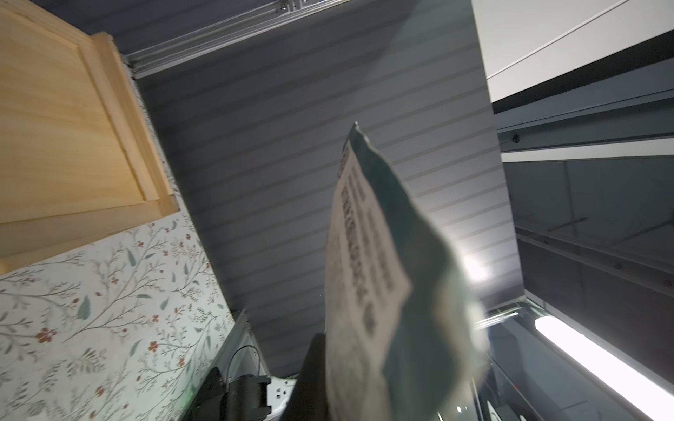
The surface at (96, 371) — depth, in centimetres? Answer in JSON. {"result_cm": 33.4}
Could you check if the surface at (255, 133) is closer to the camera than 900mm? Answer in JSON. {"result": true}
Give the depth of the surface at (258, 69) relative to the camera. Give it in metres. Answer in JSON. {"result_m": 0.650}
